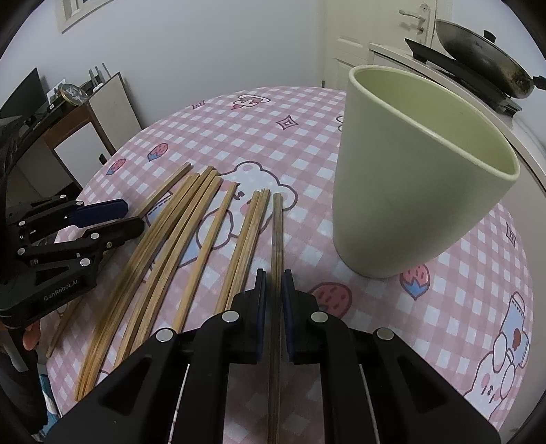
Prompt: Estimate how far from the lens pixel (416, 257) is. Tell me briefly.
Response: Around 8.0 cm.

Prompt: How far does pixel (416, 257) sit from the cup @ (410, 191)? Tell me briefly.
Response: 4.2 cm

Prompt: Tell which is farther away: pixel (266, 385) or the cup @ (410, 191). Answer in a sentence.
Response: Pixel (266, 385) is the farther one.

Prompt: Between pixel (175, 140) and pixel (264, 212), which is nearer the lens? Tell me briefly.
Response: Pixel (264, 212).

